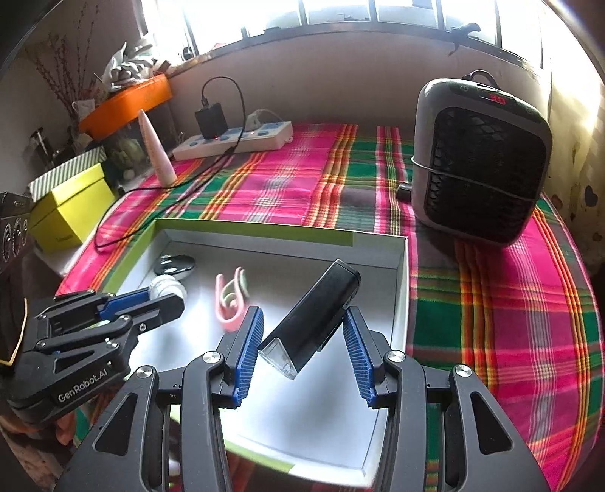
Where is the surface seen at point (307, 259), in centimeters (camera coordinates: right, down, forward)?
(0.6, 0.5, 18.6)

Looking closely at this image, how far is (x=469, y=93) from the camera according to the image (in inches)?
3.67

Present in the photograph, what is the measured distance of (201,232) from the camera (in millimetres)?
204

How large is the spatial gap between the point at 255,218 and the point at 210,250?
5.8 cm

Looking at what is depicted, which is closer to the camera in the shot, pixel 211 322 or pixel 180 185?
pixel 211 322

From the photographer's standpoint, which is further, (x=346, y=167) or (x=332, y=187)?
(x=346, y=167)

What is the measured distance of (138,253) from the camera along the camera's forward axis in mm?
196

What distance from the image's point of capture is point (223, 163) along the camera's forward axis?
0.34 m

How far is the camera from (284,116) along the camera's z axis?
0.45 m

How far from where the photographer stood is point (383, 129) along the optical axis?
35.9 centimetres

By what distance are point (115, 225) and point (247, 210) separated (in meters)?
0.26

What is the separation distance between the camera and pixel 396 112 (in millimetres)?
376

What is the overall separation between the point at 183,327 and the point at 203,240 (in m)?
0.09

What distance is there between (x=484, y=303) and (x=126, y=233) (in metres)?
0.43

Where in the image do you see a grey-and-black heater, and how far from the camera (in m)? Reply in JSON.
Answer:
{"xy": [480, 163], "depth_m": 0.117}

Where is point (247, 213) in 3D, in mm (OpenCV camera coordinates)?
(-57, -43, 243)

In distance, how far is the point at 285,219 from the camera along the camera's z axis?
227 millimetres

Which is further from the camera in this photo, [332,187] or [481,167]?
[332,187]
